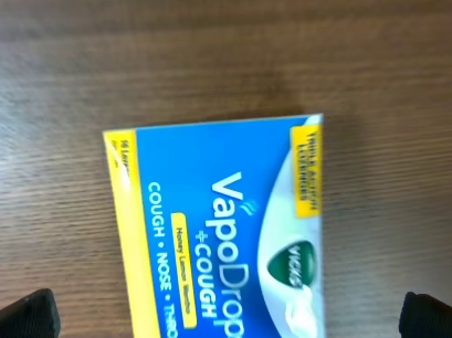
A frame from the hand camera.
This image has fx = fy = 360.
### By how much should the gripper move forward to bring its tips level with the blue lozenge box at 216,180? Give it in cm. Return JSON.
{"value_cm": 4.8}

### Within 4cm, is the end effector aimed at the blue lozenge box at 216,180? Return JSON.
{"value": true}

